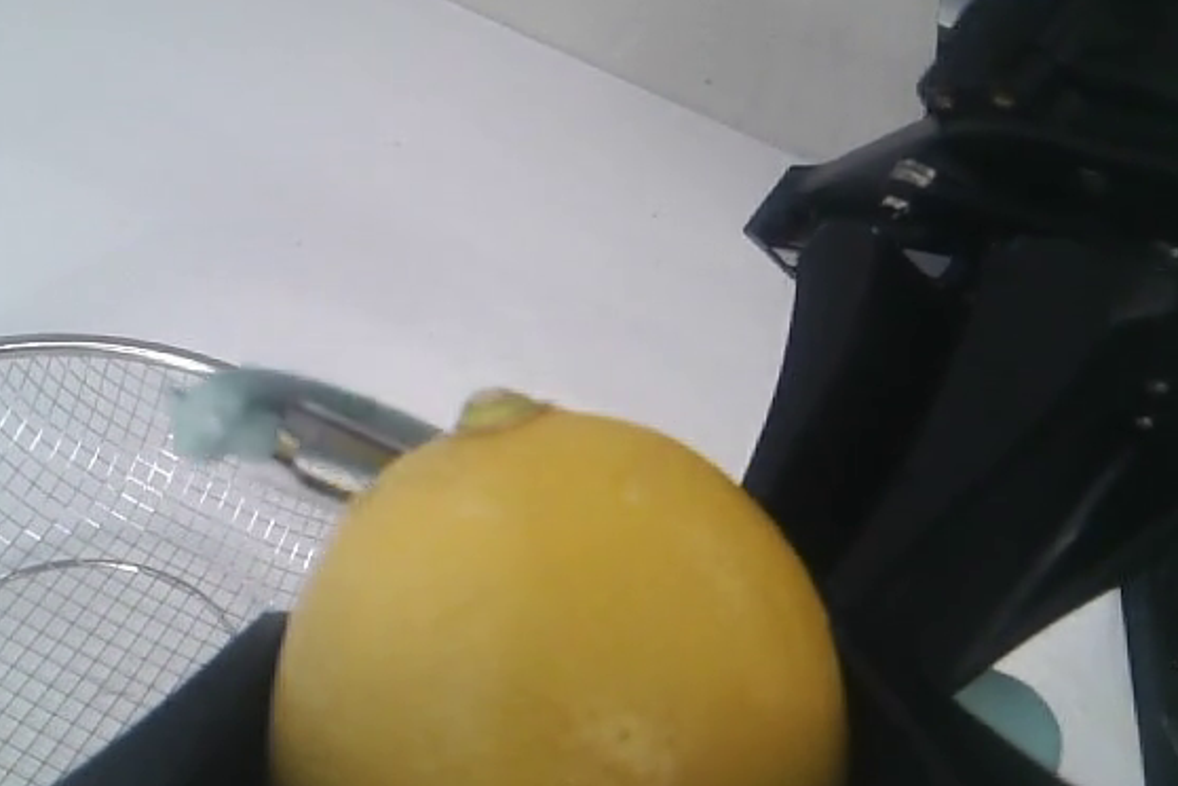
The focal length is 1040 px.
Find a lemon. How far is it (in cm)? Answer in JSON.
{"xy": [560, 698], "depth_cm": 8.2}
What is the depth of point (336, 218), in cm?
51.2
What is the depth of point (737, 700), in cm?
8.6
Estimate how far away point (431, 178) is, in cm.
55.6
